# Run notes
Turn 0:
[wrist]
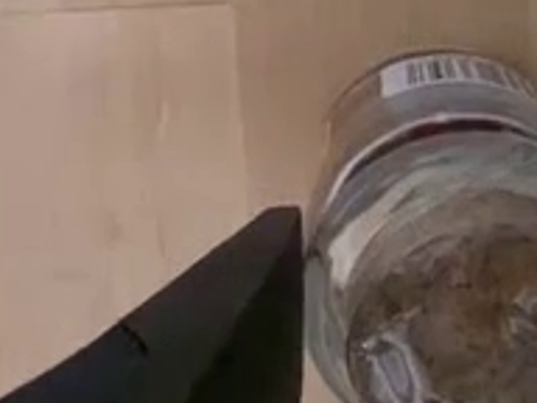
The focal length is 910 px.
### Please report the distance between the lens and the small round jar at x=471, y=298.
The small round jar at x=471, y=298 sits about 8.8 cm away.

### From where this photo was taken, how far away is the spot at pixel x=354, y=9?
The camera is 13.8 cm from the spot at pixel x=354, y=9.

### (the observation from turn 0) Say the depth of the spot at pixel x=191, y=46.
14.3 cm from the camera.

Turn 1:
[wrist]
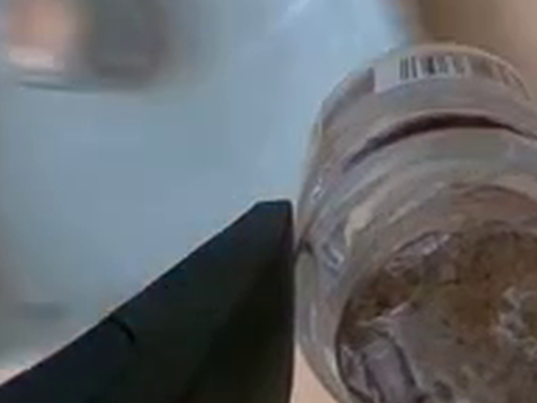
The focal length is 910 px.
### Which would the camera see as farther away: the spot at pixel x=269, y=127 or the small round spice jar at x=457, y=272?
The spot at pixel x=269, y=127 is more distant.

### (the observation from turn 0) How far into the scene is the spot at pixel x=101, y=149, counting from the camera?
15.0 cm.

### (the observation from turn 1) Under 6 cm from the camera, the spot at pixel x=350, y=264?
no

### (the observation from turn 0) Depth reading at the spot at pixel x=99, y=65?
The spot at pixel x=99, y=65 sits about 14.5 cm away.

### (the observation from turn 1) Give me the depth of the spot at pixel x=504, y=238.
About 8.6 cm.

